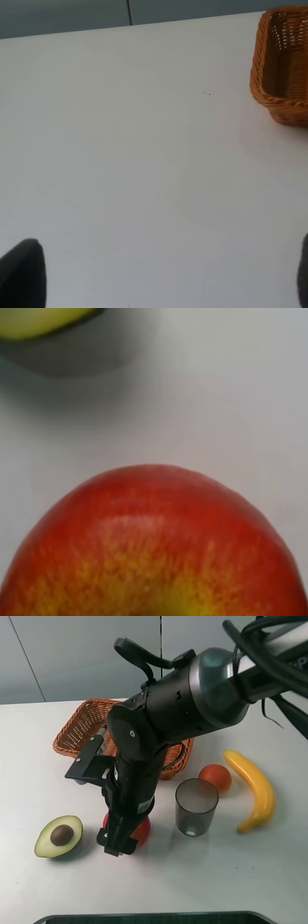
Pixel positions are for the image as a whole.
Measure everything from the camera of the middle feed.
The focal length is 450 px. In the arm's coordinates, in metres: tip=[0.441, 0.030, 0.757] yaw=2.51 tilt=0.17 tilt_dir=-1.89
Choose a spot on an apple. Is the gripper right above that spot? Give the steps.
Apple: pixel (150, 557)
Going straight down, the gripper lands at: (158, 593)
Offset right in the picture ~ -0.001 m
Offset up in the picture ~ 0.020 m
Picture right, in the arm's axes = (cos(yaw), sin(yaw)) = (cos(2.51), sin(2.51)) = (-0.807, 0.590)
Picture up, in the arm's axes = (-sin(yaw), cos(yaw)) = (-0.590, -0.807)
Move = offset right * picture right + offset up * picture up = -0.001 * (-0.807, 0.590) + 0.020 * (-0.590, -0.807) = (-0.011, -0.017) m
Goal = tip + move = (0.441, 0.030) + (-0.011, -0.017) = (0.430, 0.013) m
Distance to move = sqrt((-0.011)**2 + (-0.017)**2) = 0.02025 m
Lined up (within 0.02 m)? 0.02025 >= 0.02, so no
